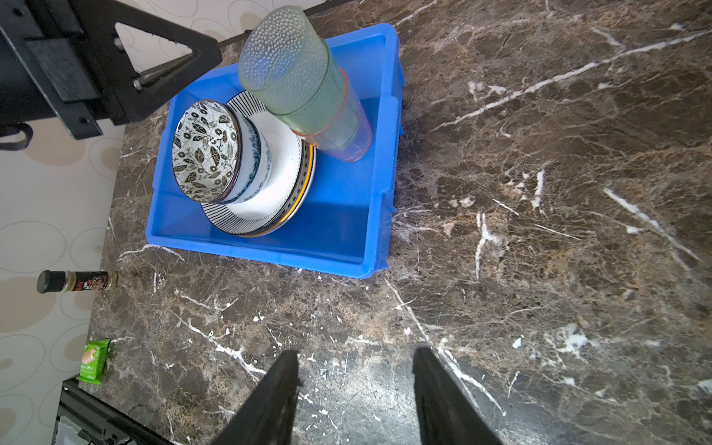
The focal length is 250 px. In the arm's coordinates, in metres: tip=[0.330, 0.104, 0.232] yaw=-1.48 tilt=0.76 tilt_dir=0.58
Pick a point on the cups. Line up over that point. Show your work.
Cups: pixel (301, 84)
Going straight down, the gripper lands at: (430, 299)
Gap right in the image ~ -0.072 m
Gap up in the image ~ 0.173 m
Image right, in the arm's axes = (cos(yaw), sin(yaw)) = (cos(-1.48), sin(-1.48)) = (0.091, -0.996)
Image up, in the arm's axes = (-sin(yaw), cos(yaw)) = (0.996, 0.091)
Move = gap right * image right + gap up * image up = -0.072 * (0.091, -0.996) + 0.173 * (0.996, 0.091) = (0.166, 0.087) m
Target = tip + move = (0.330, 0.104) + (0.166, 0.087) = (0.496, 0.191) m
Length of the move = sqrt(0.166**2 + 0.087**2) = 0.187 m
Lined up before the move (within 0.02 m)? 0.187 >= 0.02, so no
